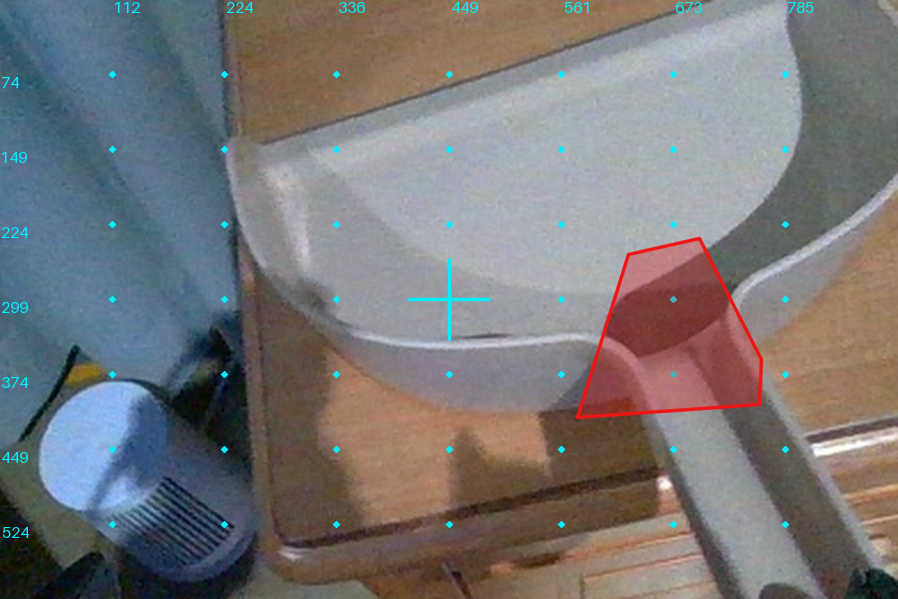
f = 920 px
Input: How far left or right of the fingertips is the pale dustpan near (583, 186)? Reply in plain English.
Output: Close to 0.060 metres to the right.
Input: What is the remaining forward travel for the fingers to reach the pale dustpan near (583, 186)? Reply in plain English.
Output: 0.256 metres more.
